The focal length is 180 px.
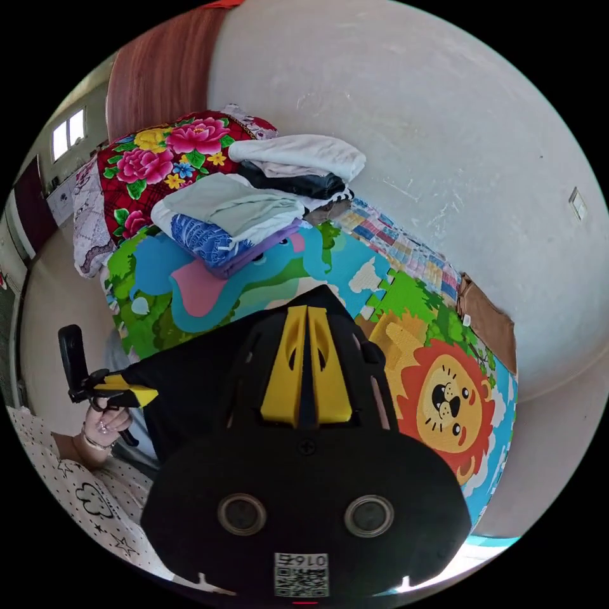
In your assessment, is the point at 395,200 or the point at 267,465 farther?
the point at 395,200

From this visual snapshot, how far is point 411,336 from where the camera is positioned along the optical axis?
0.44 metres

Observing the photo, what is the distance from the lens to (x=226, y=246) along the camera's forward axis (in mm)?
344

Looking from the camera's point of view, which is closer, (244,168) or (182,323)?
(182,323)

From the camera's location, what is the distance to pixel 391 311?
0.47 metres

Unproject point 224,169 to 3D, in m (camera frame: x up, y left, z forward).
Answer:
(0.609, 0.355, 0.592)

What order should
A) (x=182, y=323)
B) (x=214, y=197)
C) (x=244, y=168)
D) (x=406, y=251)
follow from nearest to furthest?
(x=182, y=323) < (x=214, y=197) < (x=244, y=168) < (x=406, y=251)

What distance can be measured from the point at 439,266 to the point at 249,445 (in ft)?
3.05

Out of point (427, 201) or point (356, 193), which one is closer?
point (427, 201)

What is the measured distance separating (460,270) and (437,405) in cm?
72.3

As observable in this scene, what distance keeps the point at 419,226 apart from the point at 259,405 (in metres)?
0.98

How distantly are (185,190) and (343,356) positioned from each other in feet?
2.26

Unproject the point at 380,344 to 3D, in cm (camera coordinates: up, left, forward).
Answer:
(-8.5, -18.3, 40.9)

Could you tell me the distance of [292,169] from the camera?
19.12 inches

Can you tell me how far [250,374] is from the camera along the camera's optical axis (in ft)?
0.23

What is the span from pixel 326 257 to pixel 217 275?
1.057 ft

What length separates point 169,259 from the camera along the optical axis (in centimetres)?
43.0

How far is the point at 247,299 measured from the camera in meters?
0.42

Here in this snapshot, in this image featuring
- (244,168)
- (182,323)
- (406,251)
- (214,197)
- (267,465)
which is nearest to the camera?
(267,465)

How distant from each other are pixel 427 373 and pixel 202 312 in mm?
577

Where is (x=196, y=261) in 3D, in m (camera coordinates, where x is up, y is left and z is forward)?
(0.139, 0.315, 0.449)

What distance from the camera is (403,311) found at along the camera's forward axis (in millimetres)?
479

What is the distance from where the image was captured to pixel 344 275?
1.685ft
